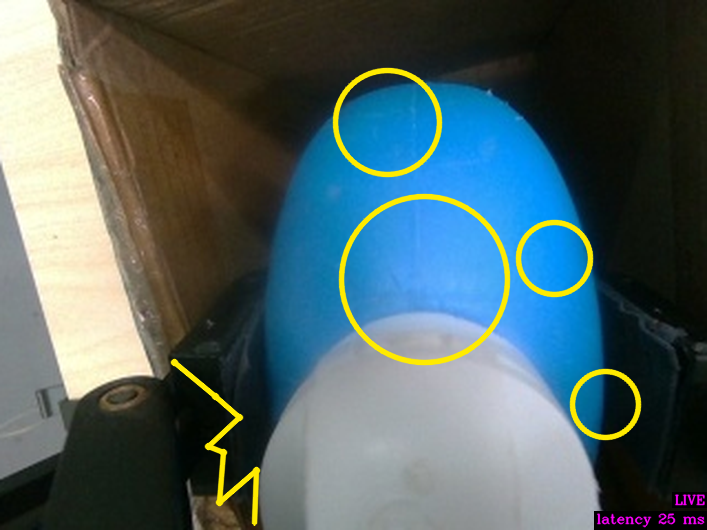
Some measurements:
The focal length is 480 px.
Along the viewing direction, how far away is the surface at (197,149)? 0.097 metres.
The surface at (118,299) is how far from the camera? 0.285 metres.
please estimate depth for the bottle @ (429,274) 0.071 metres.
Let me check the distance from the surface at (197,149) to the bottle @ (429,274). 0.055 metres.
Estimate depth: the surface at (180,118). 0.091 metres.
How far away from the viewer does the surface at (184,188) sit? 0.091 metres.
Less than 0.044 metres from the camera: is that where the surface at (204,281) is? Nope.
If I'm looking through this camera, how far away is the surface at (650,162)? 0.100 metres.
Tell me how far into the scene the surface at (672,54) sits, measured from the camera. 0.084 metres.
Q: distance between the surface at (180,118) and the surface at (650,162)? 0.098 metres.
